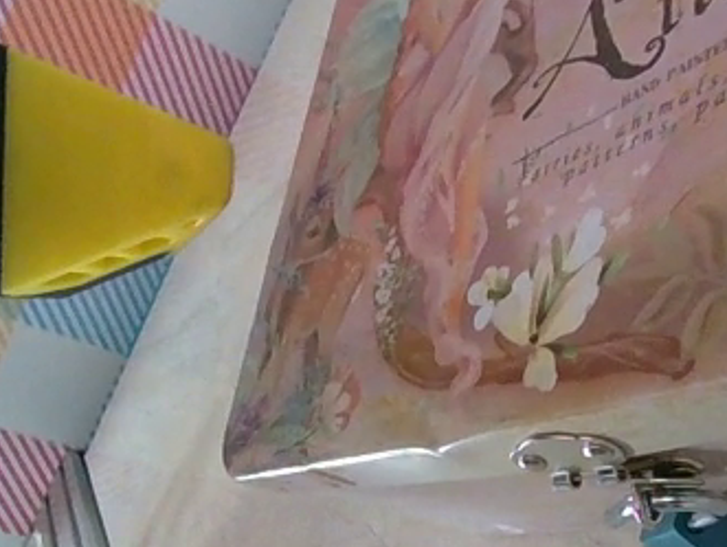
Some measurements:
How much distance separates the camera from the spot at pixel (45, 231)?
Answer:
0.213 m.
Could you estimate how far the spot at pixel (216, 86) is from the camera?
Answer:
0.729 m.
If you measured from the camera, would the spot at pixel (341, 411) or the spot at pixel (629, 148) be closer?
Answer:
The spot at pixel (629, 148).
